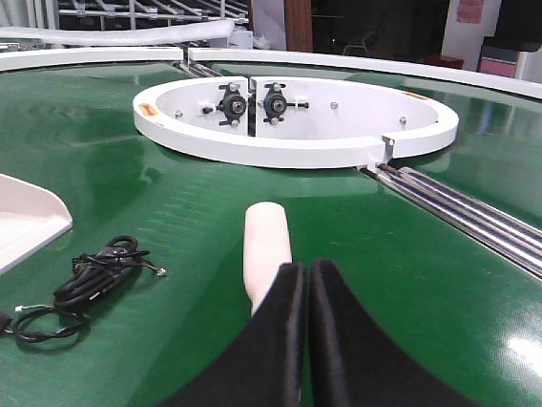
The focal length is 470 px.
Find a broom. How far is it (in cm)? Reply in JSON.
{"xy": [266, 241], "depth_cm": 39.5}
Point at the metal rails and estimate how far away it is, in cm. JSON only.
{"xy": [496, 226], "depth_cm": 57.9}
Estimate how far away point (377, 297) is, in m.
0.43
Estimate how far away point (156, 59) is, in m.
1.54
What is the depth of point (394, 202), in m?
0.63
